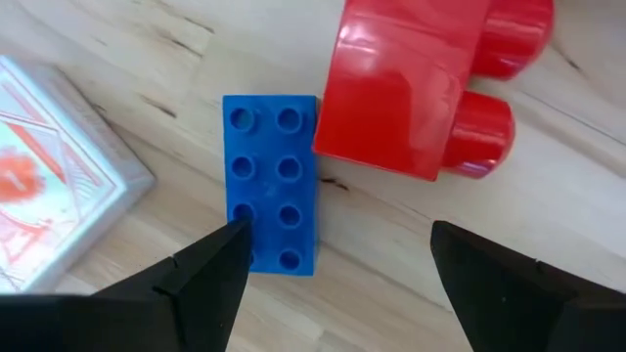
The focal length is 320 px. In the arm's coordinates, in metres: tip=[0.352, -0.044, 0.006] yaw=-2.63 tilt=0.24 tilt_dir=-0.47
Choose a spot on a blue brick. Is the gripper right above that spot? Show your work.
Blue brick: at (271, 191)
Going straight down, the gripper lands at: (345, 217)
Offset right in the picture: about -0.024 m
Offset up in the picture: about 0.015 m
Picture right, in the arm's axes = (cos(yaw), sin(yaw)) = (cos(-2.63), sin(-2.63)) = (-0.872, -0.490)
Picture up, in the arm's axes = (-sin(yaw), cos(yaw)) = (0.490, -0.872)
Move = offset right * picture right + offset up * picture up = -0.024 * (-0.872, -0.490) + 0.015 * (0.490, -0.872) = (0.028, -0.001) m
Target = tip + move = (0.352, -0.044) + (0.028, -0.001) = (0.380, -0.045) m
Length of the move = sqrt(0.028^2 + (-0.001)^2) = 0.028 m
Lined up (within 0.02 m)? 0.028 >= 0.02, so no
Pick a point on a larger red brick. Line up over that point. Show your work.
Larger red brick: at (421, 83)
Going straight down, the gripper lands at: (345, 217)
Offset right in the picture: about 0.020 m
Offset up in the picture: about 0.047 m
Picture right, in the arm's axes = (cos(yaw), sin(yaw)) = (cos(-2.63), sin(-2.63)) = (-0.872, -0.490)
Picture up, in the arm's axes = (-sin(yaw), cos(yaw)) = (0.490, -0.872)
Move = offset right * picture right + offset up * picture up = 0.020 * (-0.872, -0.490) + 0.047 * (0.490, -0.872) = (0.006, -0.051) m
Target = tip + move = (0.352, -0.044) + (0.006, -0.051) = (0.358, -0.095) m
Length of the move = sqrt(0.006^2 + (-0.051)^2) = 0.051 m
Lined up before the move (within 0.02 m)? 0.051 >= 0.02, so no
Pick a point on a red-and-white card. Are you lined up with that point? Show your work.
Red-and-white card: at (49, 196)
Going straight down, the gripper lands at: (345, 217)
Offset right in the picture: about -0.111 m
Offset up in the picture: about 0.009 m
Picture right, in the arm's axes = (cos(yaw), sin(yaw)) = (cos(-2.63), sin(-2.63)) = (-0.872, -0.490)
Picture up, in the arm's axes = (-sin(yaw), cos(yaw)) = (0.490, -0.872)
Move = offset right * picture right + offset up * picture up = -0.111 * (-0.872, -0.490) + 0.009 * (0.490, -0.872) = (0.101, 0.047) m
Target = tip + move = (0.352, -0.044) + (0.101, 0.047) = (0.453, 0.003) m
Length of the move = sqrt(0.101^2 + 0.047^2) = 0.111 m
Lined up (within 0.02 m)? 0.111 >= 0.02, so no
